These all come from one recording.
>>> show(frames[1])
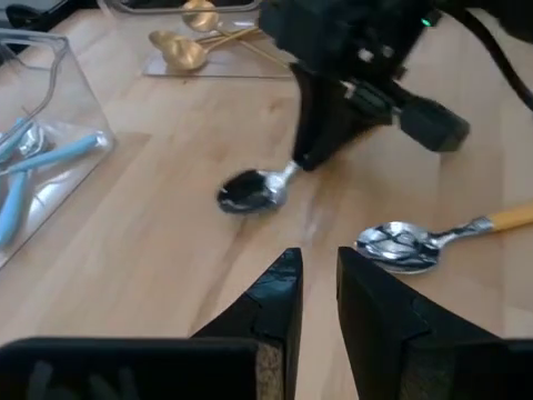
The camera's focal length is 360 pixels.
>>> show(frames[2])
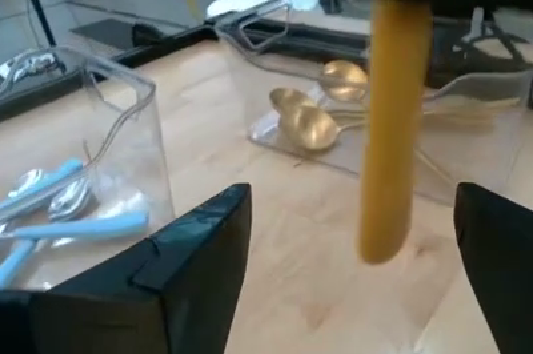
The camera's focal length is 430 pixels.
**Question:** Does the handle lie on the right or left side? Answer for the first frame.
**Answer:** Left

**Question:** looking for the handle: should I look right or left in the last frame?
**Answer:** Left

